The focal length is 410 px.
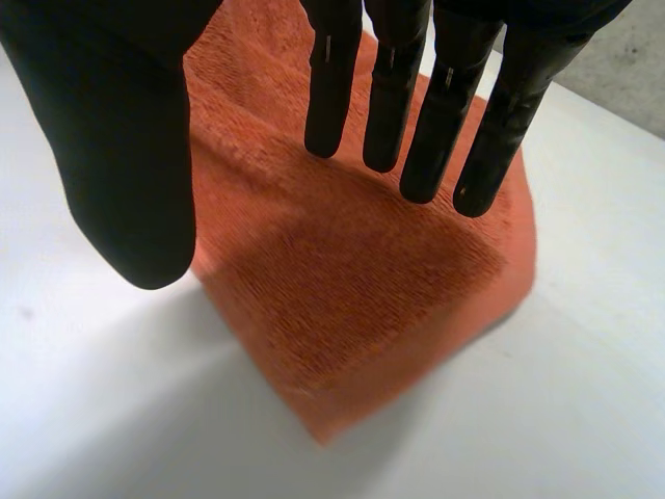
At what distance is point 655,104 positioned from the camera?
0.562 m

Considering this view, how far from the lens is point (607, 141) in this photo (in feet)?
1.667

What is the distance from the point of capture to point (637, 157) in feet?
1.628

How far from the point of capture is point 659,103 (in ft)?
1.836

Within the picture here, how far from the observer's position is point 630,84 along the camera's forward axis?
57.2 cm

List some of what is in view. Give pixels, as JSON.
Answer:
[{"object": "towel", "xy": [353, 282]}]

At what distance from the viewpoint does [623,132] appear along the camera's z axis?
542 millimetres

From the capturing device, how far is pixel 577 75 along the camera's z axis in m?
0.607
